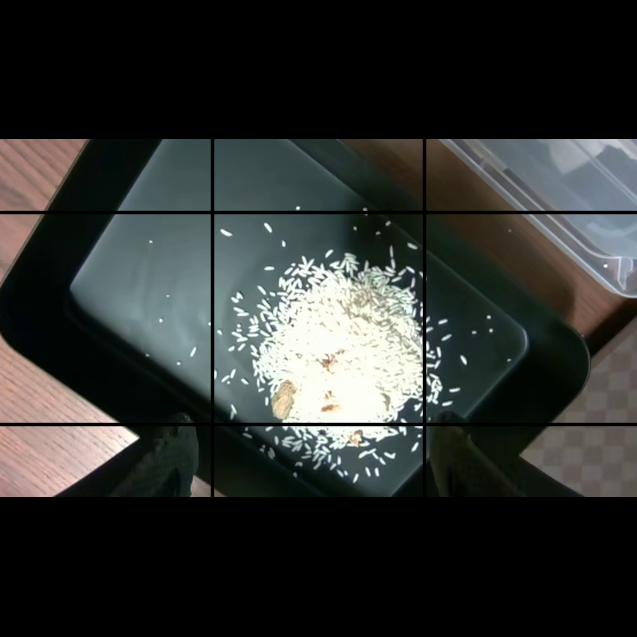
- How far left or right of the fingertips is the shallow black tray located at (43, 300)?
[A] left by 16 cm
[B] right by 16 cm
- [A]
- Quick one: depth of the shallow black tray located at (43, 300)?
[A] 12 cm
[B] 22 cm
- [B]
